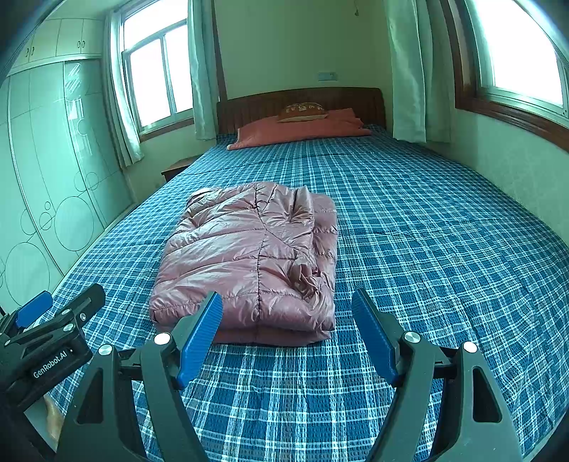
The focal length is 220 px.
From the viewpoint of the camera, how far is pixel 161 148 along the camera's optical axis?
1.95 metres

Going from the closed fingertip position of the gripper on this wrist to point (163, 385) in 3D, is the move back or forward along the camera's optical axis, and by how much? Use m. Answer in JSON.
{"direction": "back", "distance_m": 0.079}

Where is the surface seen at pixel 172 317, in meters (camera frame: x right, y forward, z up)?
(-0.140, 0.227, -0.098)

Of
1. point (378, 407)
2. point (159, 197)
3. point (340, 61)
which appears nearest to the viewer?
point (378, 407)

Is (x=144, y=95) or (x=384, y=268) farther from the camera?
(x=144, y=95)

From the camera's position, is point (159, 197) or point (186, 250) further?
point (159, 197)

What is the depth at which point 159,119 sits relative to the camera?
1858 millimetres

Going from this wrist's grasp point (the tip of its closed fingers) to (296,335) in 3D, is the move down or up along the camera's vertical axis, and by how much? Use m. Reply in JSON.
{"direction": "down", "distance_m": 0.080}

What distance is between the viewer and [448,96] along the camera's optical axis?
2.201 ft

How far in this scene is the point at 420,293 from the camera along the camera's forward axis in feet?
0.93

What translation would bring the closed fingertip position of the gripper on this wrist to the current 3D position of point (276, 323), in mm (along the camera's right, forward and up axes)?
(-14, 96, -57)

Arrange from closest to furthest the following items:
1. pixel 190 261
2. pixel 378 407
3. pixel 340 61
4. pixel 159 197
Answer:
pixel 378 407
pixel 190 261
pixel 159 197
pixel 340 61

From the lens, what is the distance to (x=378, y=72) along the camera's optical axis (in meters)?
1.50

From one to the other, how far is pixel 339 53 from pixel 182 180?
5.993 ft

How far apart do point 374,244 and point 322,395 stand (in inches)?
11.19

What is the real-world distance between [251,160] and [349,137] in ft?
2.65

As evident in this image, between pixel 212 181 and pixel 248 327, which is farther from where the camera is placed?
pixel 212 181

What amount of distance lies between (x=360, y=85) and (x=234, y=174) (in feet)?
5.49

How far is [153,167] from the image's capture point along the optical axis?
2061mm

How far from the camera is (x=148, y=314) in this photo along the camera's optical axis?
0.30 m

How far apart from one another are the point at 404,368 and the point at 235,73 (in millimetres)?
2272

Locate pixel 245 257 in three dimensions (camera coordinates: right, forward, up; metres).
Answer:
(-0.061, 0.308, -0.029)

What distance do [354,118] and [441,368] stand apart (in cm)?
191.1

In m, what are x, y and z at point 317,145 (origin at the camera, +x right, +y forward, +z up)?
(0.167, 1.144, 0.512)

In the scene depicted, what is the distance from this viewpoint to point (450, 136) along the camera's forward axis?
0.77 meters

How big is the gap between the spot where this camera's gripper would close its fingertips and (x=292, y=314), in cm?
10.3

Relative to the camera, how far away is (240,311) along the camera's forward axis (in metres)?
0.23
